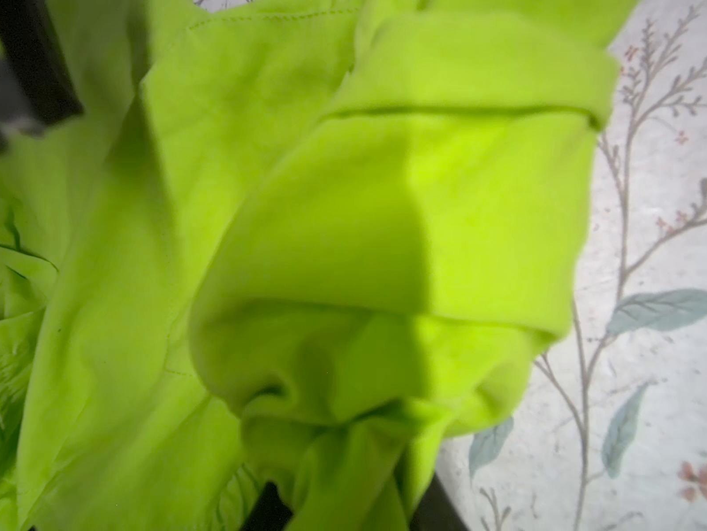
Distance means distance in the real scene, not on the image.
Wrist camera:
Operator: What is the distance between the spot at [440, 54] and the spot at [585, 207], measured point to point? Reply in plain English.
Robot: The distance of the spot at [440, 54] from the spot at [585, 207] is about 6.6 centimeters.
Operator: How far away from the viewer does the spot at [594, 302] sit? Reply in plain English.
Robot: The spot at [594, 302] sits 10.0 centimeters from the camera.
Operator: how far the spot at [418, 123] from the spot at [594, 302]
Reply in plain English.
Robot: Straight-line distance, the spot at [418, 123] to the spot at [594, 302]: 8.0 centimeters.
